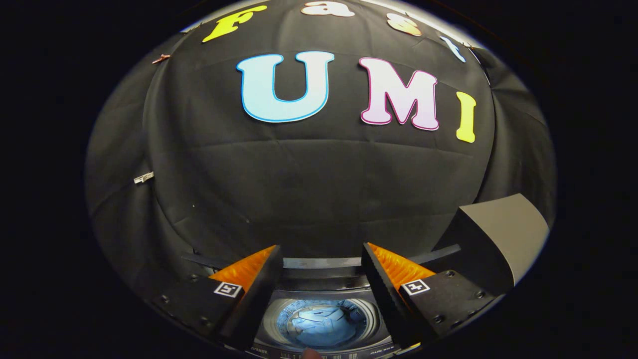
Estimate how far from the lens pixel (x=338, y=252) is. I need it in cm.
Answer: Somewhere near 73.8 centimetres.
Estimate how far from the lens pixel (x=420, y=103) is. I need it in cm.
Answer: Somewhere near 47.0 centimetres.
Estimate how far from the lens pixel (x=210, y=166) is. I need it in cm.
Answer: Somewhere near 49.0 centimetres.
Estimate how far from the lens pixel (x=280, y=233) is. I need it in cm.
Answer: Somewhere near 65.0 centimetres.
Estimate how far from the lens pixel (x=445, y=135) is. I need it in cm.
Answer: Somewhere near 53.4 centimetres.
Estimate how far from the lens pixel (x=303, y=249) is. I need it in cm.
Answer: Somewhere near 70.4 centimetres.
